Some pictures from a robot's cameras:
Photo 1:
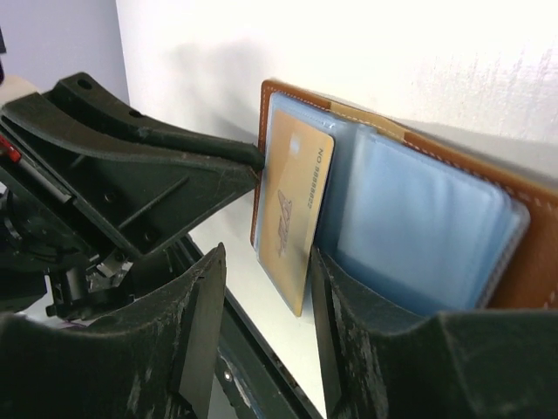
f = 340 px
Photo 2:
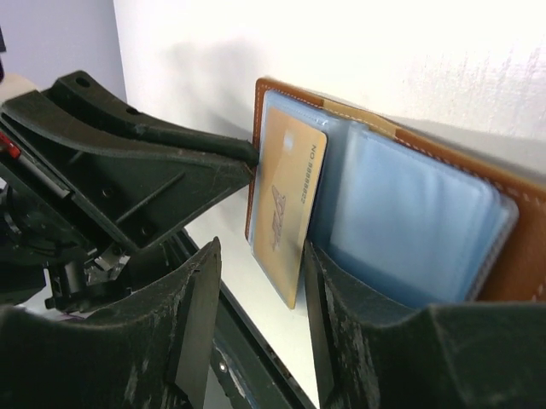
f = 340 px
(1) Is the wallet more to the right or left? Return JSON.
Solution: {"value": "right"}
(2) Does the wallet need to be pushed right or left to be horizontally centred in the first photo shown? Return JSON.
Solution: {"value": "left"}
